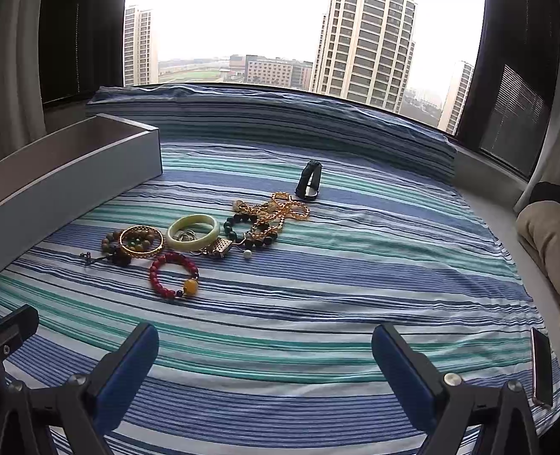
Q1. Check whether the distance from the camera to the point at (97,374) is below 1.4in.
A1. nope

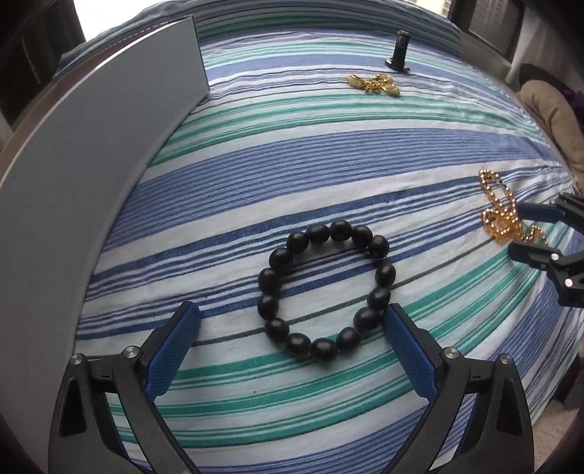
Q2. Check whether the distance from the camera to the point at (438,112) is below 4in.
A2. nope

